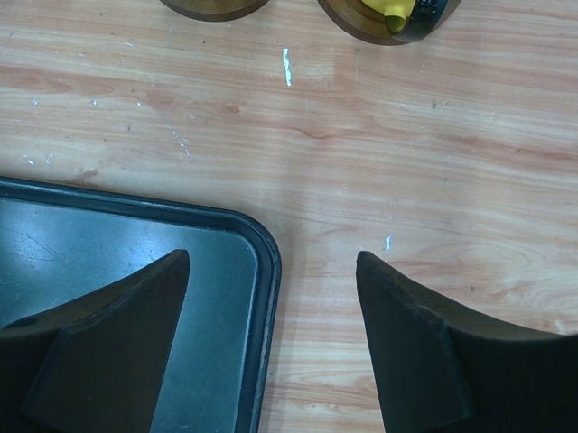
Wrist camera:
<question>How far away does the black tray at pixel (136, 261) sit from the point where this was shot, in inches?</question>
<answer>9.4</answer>
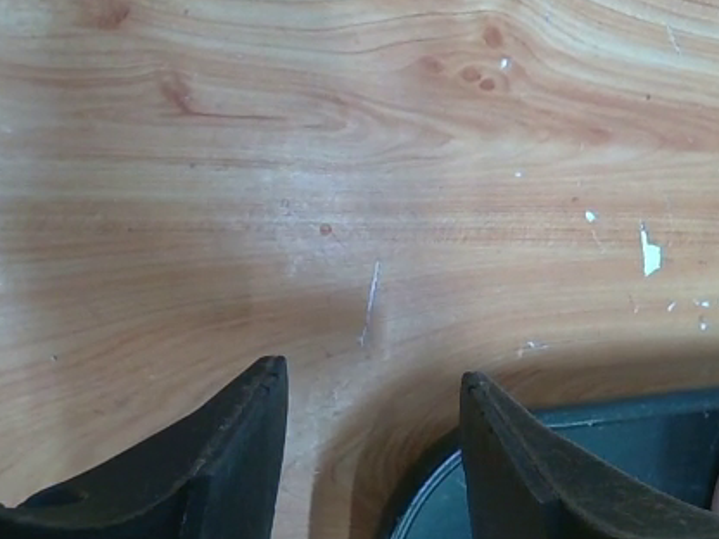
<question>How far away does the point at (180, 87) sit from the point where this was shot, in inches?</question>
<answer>5.6</answer>
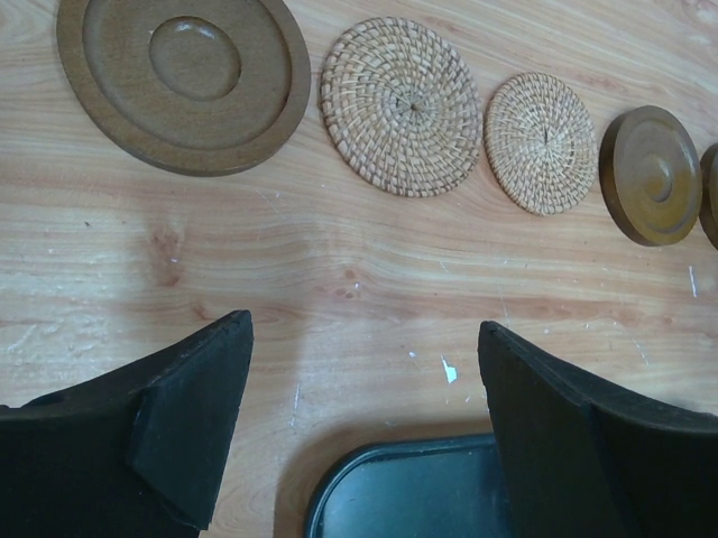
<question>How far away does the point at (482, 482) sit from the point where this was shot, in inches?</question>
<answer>10.3</answer>
